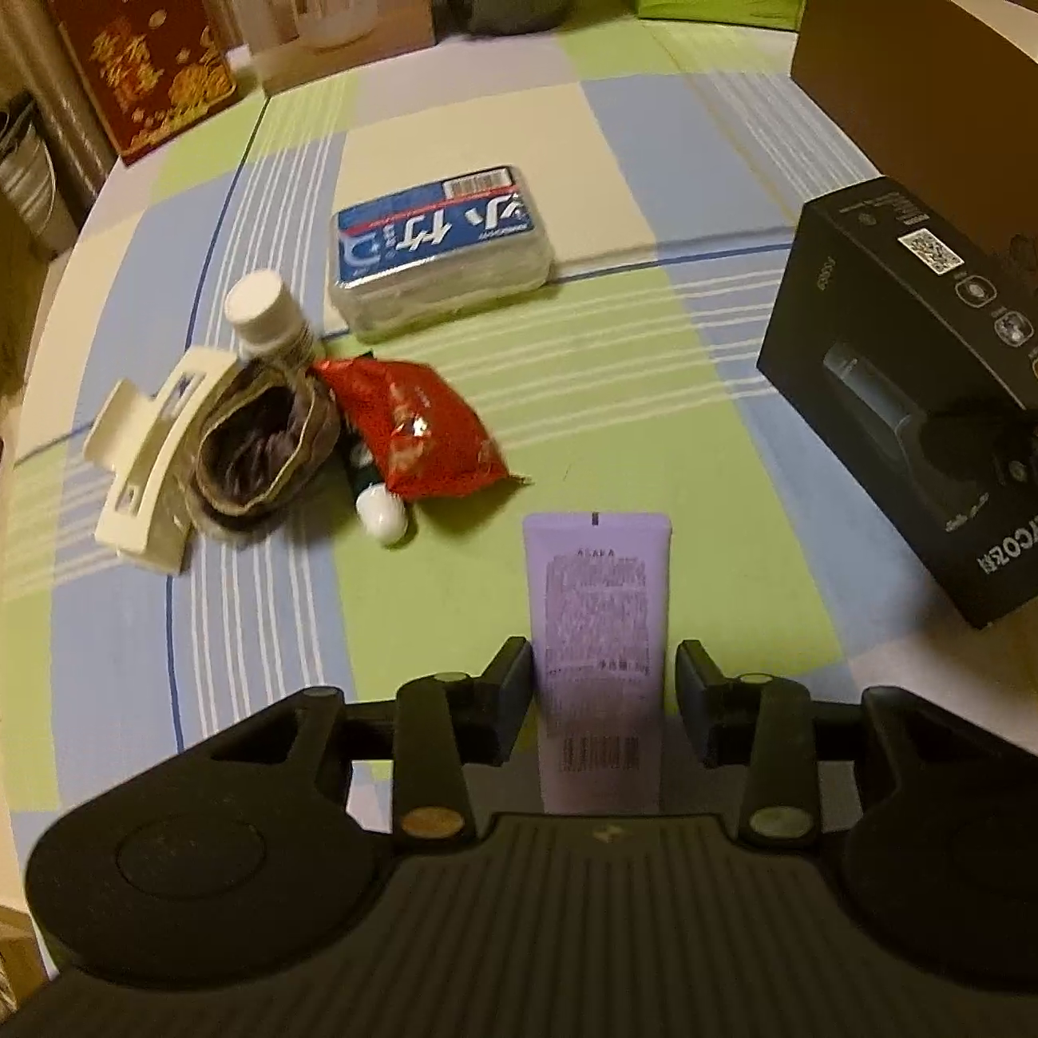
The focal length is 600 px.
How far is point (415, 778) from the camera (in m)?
0.069
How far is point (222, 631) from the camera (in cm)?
17.0
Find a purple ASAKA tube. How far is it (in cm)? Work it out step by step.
Pixel: (595, 567)
Opposite edges: (535, 663), (664, 662)
Apparent size = √((664 - 535)² + (663 - 662)²) = 129 px
True size ≈ 3.0 cm
Depth = focal length · true size / apparent size = 600 · 3.0 / 129 = 14.0 cm
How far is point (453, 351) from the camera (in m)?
0.218
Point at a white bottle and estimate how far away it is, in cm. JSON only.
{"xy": [275, 333], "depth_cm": 18.2}
